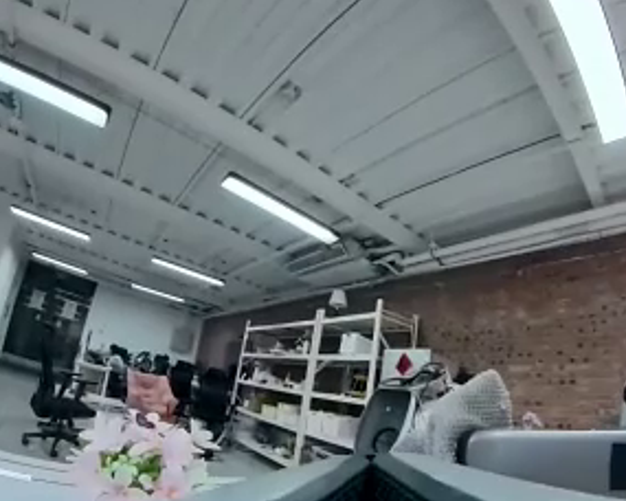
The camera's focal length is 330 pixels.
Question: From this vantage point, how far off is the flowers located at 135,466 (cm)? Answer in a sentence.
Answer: The flowers located at 135,466 is at a depth of 34.9 cm.

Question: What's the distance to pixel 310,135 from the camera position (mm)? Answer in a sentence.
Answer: Pixel 310,135 lies at roughly 2680 mm from the camera.

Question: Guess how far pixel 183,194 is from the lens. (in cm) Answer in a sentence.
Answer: The estimated depth of pixel 183,194 from the camera is 396.3 cm.

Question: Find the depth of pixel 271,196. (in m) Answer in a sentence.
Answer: The estimated depth of pixel 271,196 from the camera is 2.919 m.

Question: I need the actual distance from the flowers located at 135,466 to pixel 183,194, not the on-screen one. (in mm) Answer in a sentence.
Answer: From the flowers located at 135,466 to pixel 183,194 it is 3964 mm.

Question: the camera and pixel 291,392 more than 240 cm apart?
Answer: yes

